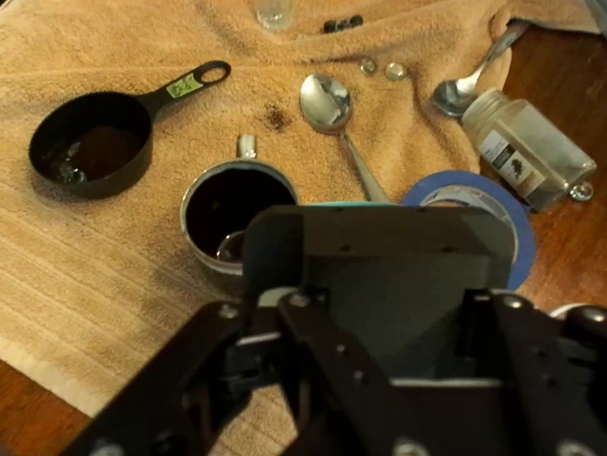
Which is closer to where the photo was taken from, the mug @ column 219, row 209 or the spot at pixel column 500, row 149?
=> mug @ column 219, row 209
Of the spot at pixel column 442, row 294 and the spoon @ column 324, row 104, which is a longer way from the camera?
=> spoon @ column 324, row 104
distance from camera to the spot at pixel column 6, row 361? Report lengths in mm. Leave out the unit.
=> 315
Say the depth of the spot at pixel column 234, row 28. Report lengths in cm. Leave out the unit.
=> 43.2
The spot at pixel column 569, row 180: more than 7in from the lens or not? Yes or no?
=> Yes
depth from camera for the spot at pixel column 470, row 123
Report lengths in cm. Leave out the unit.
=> 40.3
